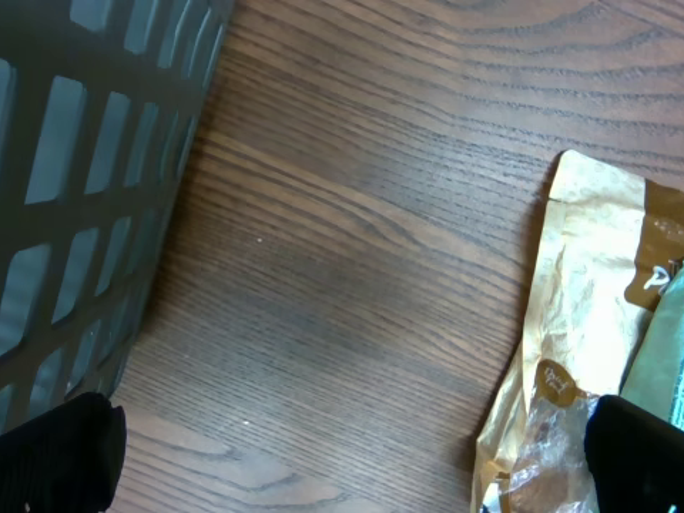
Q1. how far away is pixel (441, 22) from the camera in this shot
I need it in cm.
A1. 22.0

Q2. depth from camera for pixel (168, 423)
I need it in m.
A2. 0.265

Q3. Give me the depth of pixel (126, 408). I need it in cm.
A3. 26.4

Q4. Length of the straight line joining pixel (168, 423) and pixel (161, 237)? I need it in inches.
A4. 4.4

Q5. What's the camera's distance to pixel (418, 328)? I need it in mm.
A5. 248

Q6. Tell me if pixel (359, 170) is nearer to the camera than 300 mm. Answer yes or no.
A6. Yes.

